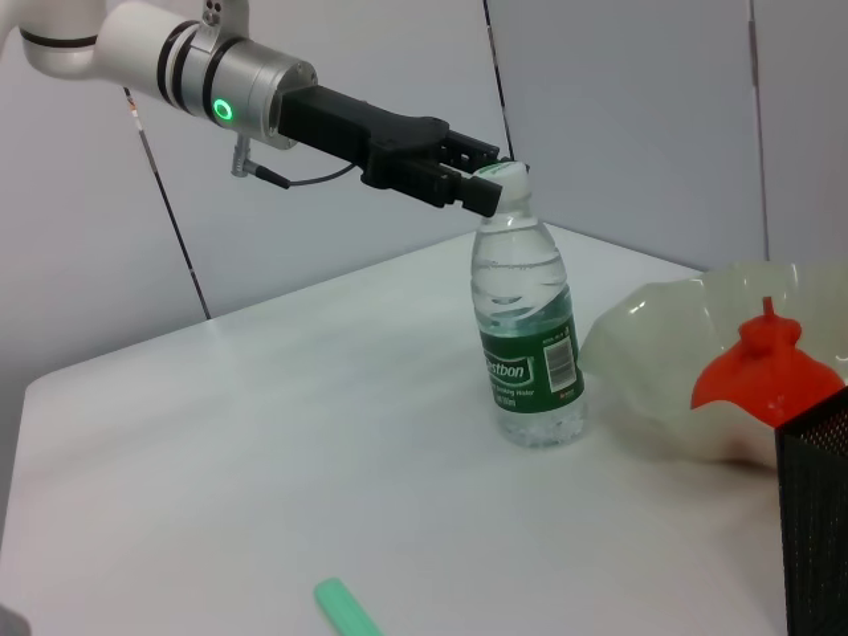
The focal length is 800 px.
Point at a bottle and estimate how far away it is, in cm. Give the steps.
Position in the image: (529, 331)
Edges: (495, 165), (551, 445)
Apparent size = sqrt((551 - 495)**2 + (445 - 165)**2) = 286 px
Actual size ~ 17.8 cm
Distance = focal length * actual size / apparent size = 800 * 17.8 / 286 = 49.8 cm
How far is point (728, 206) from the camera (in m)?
0.66
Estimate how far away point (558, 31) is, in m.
0.79
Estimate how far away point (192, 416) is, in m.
0.67
